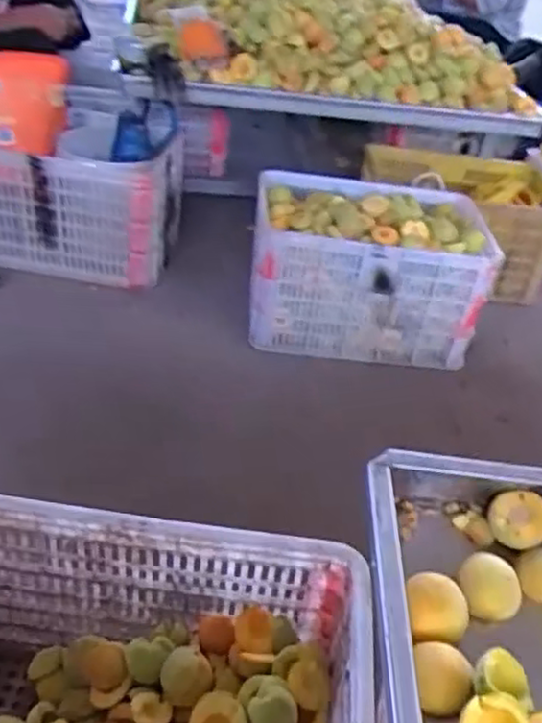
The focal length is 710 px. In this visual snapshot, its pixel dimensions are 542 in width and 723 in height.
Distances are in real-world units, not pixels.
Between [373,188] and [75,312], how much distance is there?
79.5cm

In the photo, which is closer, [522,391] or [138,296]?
[522,391]

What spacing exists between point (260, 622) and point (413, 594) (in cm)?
33.2

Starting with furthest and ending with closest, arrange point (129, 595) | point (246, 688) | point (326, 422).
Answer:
point (326, 422) > point (129, 595) > point (246, 688)

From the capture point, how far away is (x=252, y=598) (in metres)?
0.895

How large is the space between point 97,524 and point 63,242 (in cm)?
113.7

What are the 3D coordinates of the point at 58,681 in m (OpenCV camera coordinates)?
(-0.277, 0.419, 0.921)

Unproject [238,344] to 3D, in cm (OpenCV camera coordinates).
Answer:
(-7.8, -4.0, 177.7)

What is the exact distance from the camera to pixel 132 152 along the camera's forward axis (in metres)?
1.900

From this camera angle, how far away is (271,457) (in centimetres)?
181.0

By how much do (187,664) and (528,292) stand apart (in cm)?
165.3

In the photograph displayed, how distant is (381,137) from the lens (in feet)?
8.425

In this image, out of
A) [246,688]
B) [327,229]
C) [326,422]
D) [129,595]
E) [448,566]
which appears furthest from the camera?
[326,422]

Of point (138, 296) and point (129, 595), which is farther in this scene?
point (138, 296)

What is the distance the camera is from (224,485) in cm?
184.3

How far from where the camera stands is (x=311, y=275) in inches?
62.07

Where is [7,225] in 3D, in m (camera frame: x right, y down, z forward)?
(-0.635, -0.325, 1.798)

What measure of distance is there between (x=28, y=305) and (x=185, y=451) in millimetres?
524

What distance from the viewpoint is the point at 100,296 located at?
71.71 inches

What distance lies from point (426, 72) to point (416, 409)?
90.9 centimetres

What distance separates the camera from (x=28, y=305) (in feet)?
5.921

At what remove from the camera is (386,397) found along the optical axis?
66.67 inches

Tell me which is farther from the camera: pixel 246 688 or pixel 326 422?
pixel 326 422
